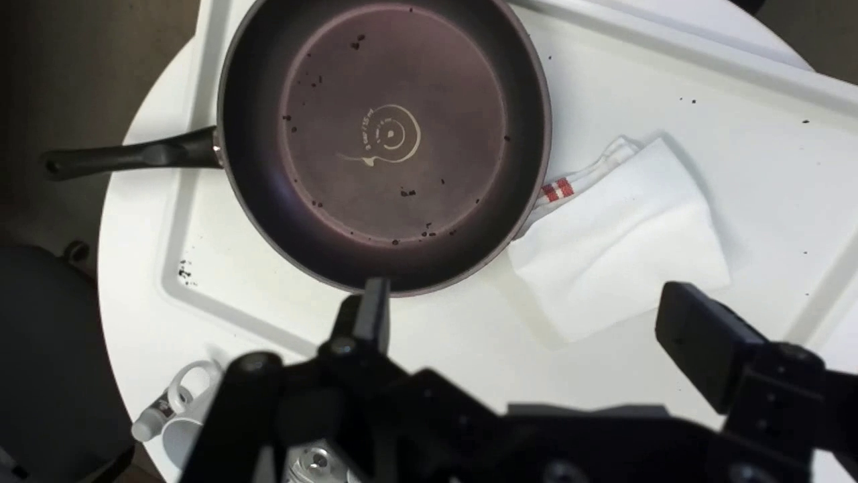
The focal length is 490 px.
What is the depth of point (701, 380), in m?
0.137
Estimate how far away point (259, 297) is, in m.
0.597
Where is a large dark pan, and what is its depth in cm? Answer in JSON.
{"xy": [402, 74], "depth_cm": 48.1}
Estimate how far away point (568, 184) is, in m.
0.462
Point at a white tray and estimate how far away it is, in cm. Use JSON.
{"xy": [757, 160], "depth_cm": 43.1}
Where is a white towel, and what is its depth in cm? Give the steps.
Location: (623, 241)
Edge pixels: (542, 312), (706, 201)
Apparent size = √((706 - 542)² + (312 - 201)²) = 198 px
True size ≈ 18.4 cm
Depth = focal length · true size / apparent size = 490 · 18.4 / 198 = 45.5 cm
